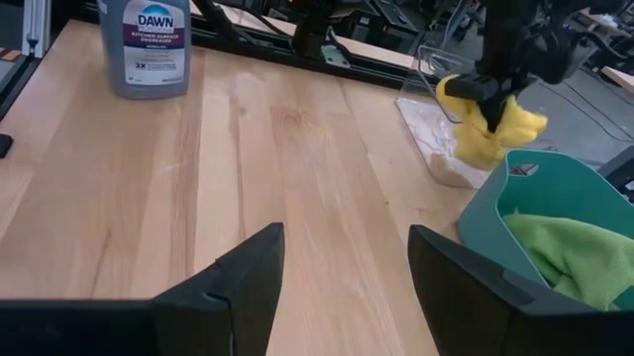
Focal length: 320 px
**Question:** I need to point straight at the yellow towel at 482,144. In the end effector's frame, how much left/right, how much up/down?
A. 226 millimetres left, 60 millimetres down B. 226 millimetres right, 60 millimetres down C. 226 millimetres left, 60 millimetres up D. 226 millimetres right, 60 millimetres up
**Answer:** B

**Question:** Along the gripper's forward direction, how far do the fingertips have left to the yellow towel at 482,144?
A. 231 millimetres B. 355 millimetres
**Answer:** B

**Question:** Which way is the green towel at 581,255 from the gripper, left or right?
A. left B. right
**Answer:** B

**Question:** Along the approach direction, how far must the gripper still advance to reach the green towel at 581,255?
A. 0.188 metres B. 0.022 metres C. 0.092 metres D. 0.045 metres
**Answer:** A

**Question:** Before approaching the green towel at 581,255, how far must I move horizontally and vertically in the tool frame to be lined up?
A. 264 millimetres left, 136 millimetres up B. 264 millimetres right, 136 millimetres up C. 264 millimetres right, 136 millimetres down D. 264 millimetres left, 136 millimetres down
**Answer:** C

